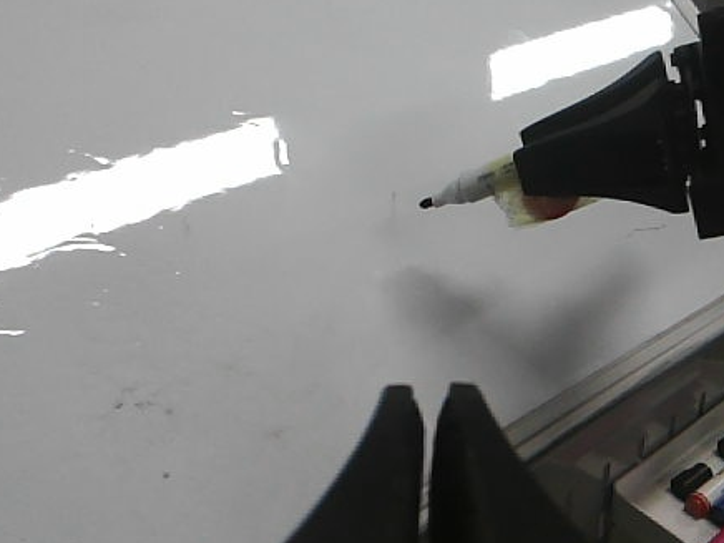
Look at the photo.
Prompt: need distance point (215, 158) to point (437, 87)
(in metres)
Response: About 0.152 m, straight-line.

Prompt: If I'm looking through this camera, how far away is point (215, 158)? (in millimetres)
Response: The depth is 405 mm.

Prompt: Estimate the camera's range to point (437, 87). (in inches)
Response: 19.1 in, roughly.

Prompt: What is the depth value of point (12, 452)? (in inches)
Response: Looks like 12.6 in.

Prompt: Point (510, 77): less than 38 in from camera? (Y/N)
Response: Y

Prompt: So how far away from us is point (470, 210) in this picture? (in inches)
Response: Roughly 17.9 in.

